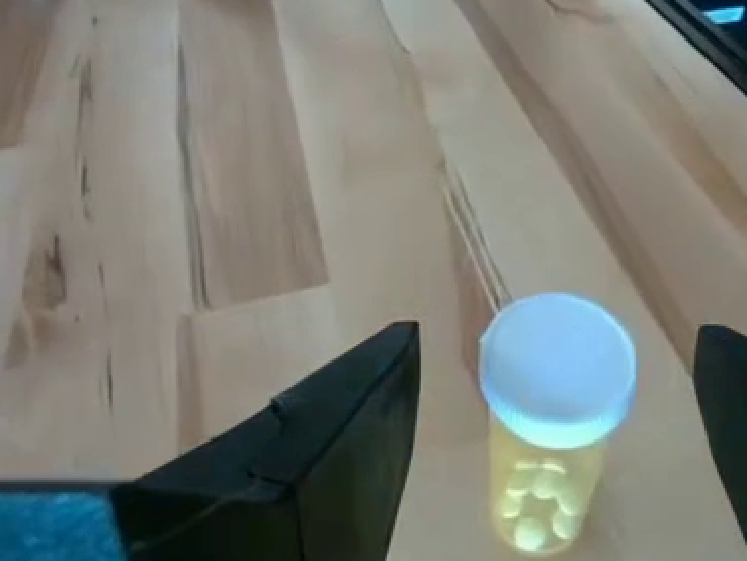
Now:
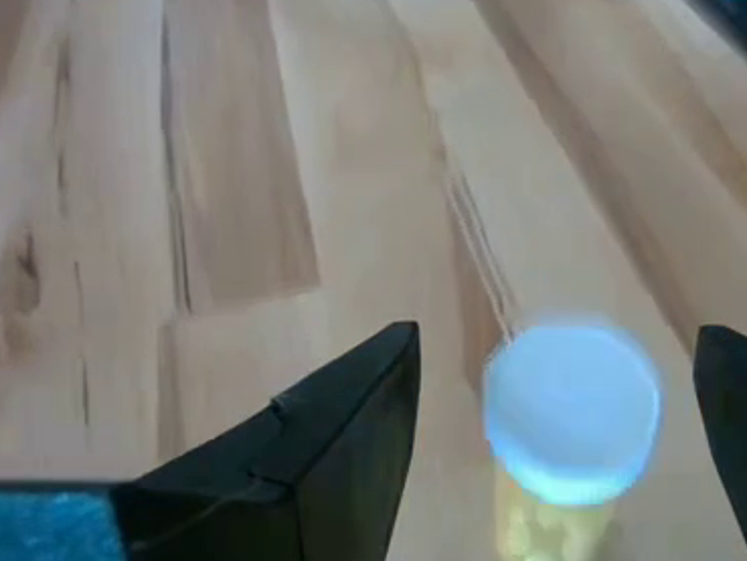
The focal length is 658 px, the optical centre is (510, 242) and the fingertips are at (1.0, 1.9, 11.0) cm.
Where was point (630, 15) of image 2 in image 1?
[621, 41]
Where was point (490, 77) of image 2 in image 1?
[488, 97]
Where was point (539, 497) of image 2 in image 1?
[531, 442]
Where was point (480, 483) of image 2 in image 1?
[476, 457]
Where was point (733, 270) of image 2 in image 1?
[714, 269]
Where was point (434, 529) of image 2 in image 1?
[433, 502]
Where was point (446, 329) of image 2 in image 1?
[445, 326]
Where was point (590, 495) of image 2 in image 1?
[576, 438]
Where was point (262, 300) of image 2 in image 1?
[274, 296]
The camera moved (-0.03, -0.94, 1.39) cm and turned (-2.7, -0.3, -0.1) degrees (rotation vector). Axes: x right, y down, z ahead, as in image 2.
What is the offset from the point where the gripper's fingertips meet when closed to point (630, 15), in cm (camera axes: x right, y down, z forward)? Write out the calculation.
In image 1: (621, 41)
Lens distortion: small
Without the rotation = (621, 41) rotated by (2.7, 0.3, 0.1) degrees = (627, 7)
Shift in y = 7 - 15 = -8 px, too small to triangulate
Estimated depth ~ 29.3 cm
Right of the camera = (x - centre x) * depth / focal length = (630 - 510) * 29.3 / 658 = 5.3 cm
Down from the camera = (y - centre y) * depth / focal length = (15 - 242) * 29.3 / 658 = -10.1 cm
Offset = (right, down, depth) - fingertips = (5.3, -10.1, 29.3) - (1.0, 1.9, 11.0) = (4.3, -12.0, 18.3) cm
Between the fingers? no
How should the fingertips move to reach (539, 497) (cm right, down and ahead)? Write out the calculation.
In image 1: (531, 442)
Lens distortion: small
Without the rotation = (531, 442) rotated by (2.7, 0.3, 0.1) degrees = (534, 409)
Shift in y = 409 - 497 = -88 px
Pixels from centre = 409 - 242 = 167 px
Depth = (focal length * move down - pixels from centre * move ahead) / shift = (658 * (-0.94) - 167 * 1.39) / (-88) = (-618.52 - 232.13) / (-88) = -850.65 / (-88) = 9.7 cm
Right of the camera = (x - centre x) * depth / focal length = (539 - 510) * 9.7 / 658 = 0.4 cm
Down from the camera = (y - centre y) * depth / focal length = (497 - 242) * 9.7 / 658 = 3.8 cm
Offset = (right, down, depth) - fingertips = (0.4, 3.8, 9.7) - (1.0, 1.9, 11.0) = (-0.6, 1.9, -1.3) cm
Between the fingers? maybe
